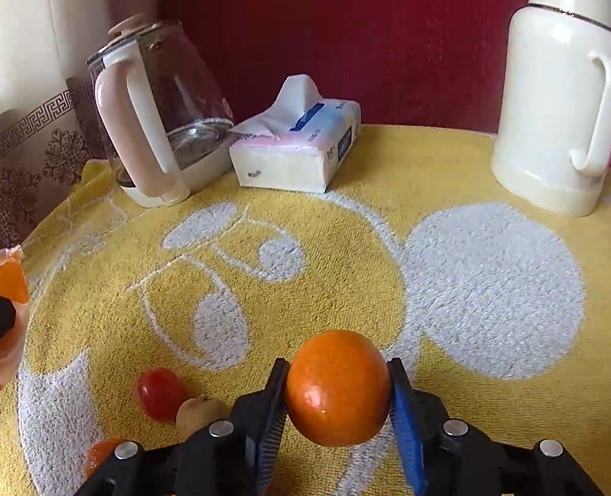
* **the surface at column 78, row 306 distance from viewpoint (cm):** 22.2
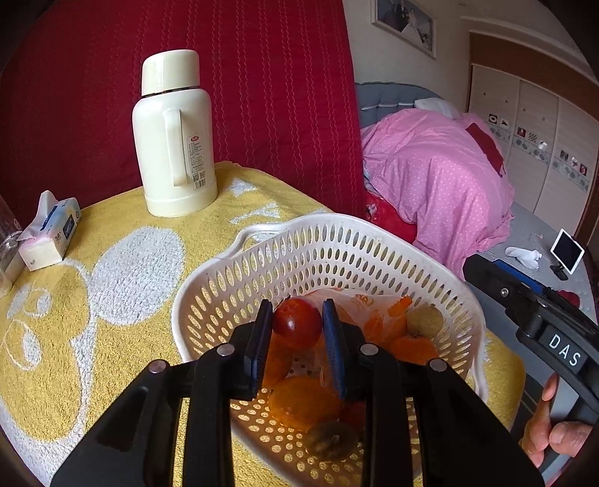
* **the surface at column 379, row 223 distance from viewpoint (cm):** 116.2
